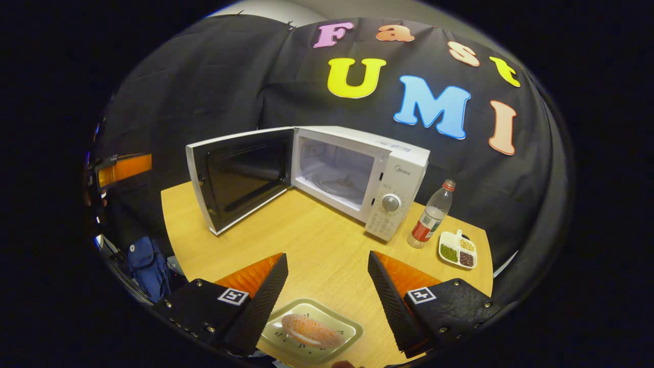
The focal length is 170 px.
Out of point (364,126) and the plastic bottle located at (431,214), which one is the farther away?
=> point (364,126)
How far into the scene is the wooden table located at (317,245), counting from the camera, in inches? Round it.
=> 14in
How far from the camera would you say point (406,93) is, in inches? Round it.
=> 23in
Give me the depth of the small divided dish located at (458,249). Use inches. Round it.
=> 13in
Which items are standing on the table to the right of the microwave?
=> A clear plastic bottle with a red label and a white divided dish are there.
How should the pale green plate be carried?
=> It should be kept level so that the item on it does not slide off.
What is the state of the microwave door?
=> Wide open
